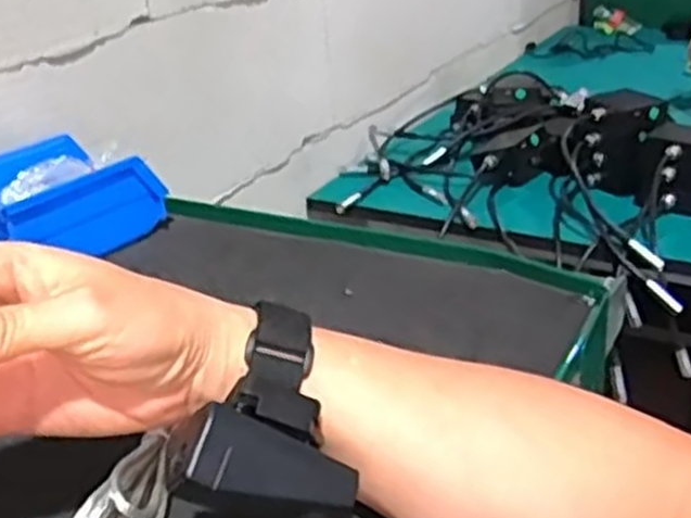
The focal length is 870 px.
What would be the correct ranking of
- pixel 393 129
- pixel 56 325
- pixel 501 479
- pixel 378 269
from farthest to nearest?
pixel 393 129
pixel 378 269
pixel 501 479
pixel 56 325

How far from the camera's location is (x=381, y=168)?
44.54 inches

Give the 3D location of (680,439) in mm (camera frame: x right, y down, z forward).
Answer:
(143, 77, 375)

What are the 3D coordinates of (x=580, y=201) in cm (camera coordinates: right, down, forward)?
(26.2, -6.4, 97.2)

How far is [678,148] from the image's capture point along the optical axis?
0.93 meters

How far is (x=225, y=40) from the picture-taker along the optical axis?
0.98 meters

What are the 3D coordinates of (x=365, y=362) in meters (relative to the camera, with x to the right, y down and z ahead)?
(0.008, 0.043, 0.365)

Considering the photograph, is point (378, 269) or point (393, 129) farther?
point (393, 129)

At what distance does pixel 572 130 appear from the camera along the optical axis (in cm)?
104.8

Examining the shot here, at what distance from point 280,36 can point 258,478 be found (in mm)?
800

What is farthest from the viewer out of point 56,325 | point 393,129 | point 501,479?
point 393,129

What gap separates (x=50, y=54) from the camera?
731 mm

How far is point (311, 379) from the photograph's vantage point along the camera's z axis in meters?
0.35

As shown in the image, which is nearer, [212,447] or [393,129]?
[212,447]

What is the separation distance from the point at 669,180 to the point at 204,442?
78.0 cm

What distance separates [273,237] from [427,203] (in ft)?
1.31

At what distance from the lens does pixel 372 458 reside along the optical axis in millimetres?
354

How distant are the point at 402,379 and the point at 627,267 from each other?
0.59 meters

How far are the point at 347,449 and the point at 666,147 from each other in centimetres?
72.6

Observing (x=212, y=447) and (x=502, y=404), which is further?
(x=502, y=404)

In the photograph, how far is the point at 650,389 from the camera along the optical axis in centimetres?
92.9

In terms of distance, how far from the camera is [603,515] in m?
0.35

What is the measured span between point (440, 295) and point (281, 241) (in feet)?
0.52
